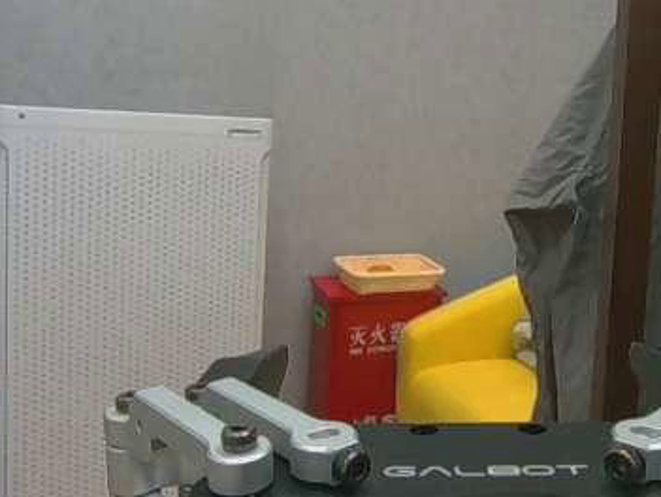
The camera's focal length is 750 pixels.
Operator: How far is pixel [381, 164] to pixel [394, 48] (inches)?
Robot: Estimated: 13.9 inches.
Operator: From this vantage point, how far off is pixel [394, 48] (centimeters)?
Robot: Approximately 217.4 centimeters.
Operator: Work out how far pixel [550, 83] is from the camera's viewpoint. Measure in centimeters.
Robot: Maybe 233.7 centimeters.
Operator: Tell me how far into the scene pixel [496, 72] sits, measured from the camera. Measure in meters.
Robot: That's 2.280 meters.
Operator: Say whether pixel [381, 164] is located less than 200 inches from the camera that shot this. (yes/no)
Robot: yes
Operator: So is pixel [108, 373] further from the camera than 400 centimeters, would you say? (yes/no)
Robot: no
